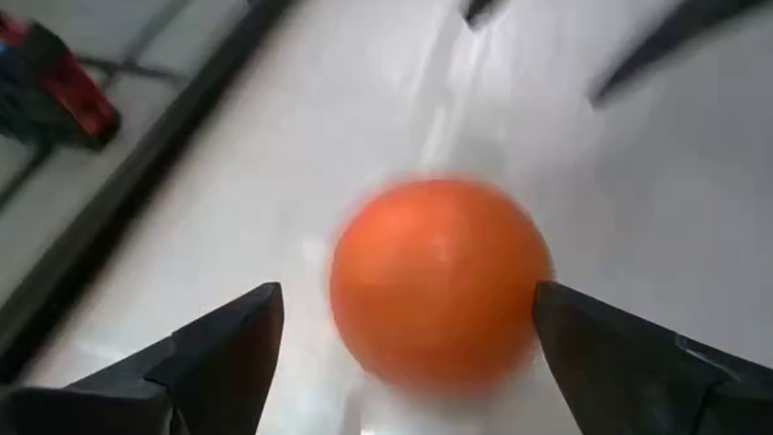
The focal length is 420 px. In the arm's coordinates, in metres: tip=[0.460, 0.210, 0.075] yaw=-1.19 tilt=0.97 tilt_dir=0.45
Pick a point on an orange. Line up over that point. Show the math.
Orange: pixel (441, 265)
Spot straight below the gripper: (408, 312)
Offset right in the picture ~ 0.009 m
Offset up in the picture ~ 0.010 m
Picture right, in the arm's axes = (cos(yaw), sin(yaw)) = (cos(-1.19), sin(-1.19)) = (0.372, -0.928)
Picture up, in the arm's axes = (-sin(yaw), cos(yaw)) = (0.928, 0.372)
Move = offset right * picture right + offset up * picture up = 0.009 * (0.372, -0.928) + 0.010 * (0.928, 0.372) = (0.013, -0.005) m
New position = tip + move = (0.460, 0.210) + (0.013, -0.005) = (0.473, 0.205) m
Distance to move = sqrt(0.013**2 + (-0.005)**2) = 0.014 m
Lined up already (within 0.02 m)? 0.014 < 0.02, so yes
